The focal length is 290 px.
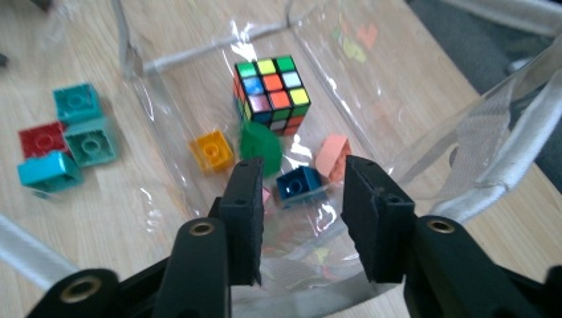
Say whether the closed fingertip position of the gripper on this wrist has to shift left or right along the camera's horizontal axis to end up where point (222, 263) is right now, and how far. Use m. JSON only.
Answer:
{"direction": "left", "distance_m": 0.020}

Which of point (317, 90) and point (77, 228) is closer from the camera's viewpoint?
point (77, 228)

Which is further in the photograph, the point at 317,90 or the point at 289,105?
the point at 317,90

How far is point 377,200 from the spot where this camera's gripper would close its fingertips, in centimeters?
4.1

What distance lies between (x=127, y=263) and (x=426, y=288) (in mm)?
241

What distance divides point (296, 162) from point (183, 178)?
11.0 centimetres

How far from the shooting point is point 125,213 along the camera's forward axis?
0.250 m

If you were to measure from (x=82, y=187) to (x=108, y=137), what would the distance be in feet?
0.165

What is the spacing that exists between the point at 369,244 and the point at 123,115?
0.278 m

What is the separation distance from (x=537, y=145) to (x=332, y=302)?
8.4 centimetres

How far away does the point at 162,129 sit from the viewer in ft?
0.930

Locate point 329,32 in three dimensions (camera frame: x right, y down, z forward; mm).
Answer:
(62, -162, 368)

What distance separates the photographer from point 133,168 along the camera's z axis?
0.870ft

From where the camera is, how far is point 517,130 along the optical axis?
10.1cm

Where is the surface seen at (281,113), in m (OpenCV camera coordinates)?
(0.001, -0.040, 0.254)

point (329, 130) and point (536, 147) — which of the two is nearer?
point (536, 147)

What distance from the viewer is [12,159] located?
0.251 m

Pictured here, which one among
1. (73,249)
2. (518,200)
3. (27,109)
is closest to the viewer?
(73,249)

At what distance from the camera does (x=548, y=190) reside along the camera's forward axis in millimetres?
337

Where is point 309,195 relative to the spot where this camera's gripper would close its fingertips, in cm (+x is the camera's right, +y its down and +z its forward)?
(1.7, 2.7, 15.1)

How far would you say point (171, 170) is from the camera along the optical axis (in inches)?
10.65

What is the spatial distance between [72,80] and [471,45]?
62.53 inches

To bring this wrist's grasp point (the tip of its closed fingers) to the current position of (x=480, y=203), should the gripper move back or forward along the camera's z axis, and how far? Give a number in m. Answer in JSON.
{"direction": "back", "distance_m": 0.038}

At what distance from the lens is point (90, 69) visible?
295 mm

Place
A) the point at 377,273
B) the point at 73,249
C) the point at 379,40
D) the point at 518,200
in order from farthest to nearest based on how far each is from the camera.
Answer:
1. the point at 379,40
2. the point at 518,200
3. the point at 73,249
4. the point at 377,273

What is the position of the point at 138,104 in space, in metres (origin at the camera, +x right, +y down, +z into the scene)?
(-0.143, -0.055, 0.289)

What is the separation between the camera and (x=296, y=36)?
1.167 ft
